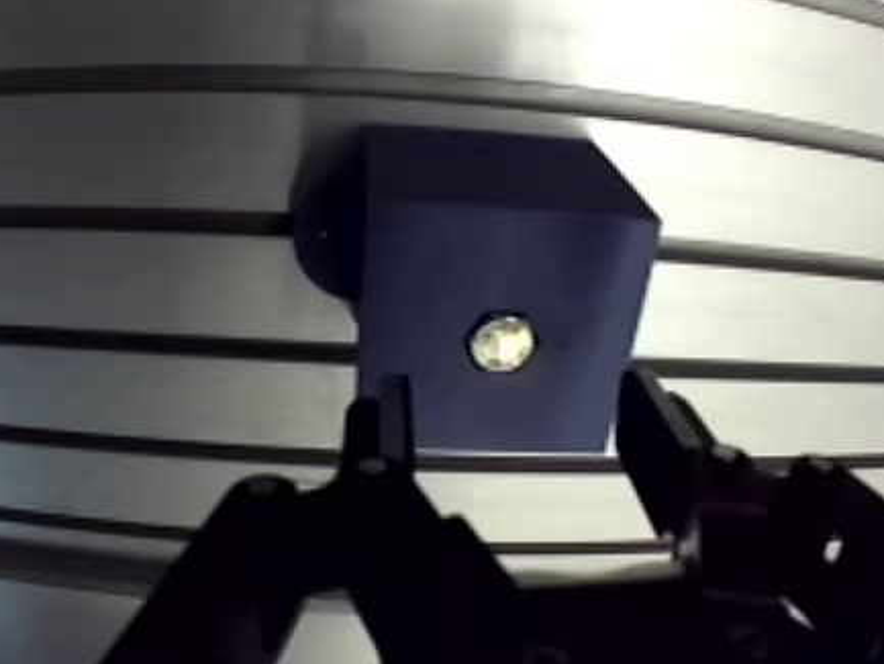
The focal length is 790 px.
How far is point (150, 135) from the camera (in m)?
0.24
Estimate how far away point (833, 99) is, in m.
0.24
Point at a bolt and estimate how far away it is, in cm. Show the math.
Position in the image: (503, 344)
Edges: (468, 343), (535, 343)
Apparent span = 535 - 468 = 67 px
Physical span ≈ 1.8 cm
Distance = focal length × physical span / apparent span = 790 × 1.8 / 67 = 21.2 cm
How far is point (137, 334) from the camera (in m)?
0.29
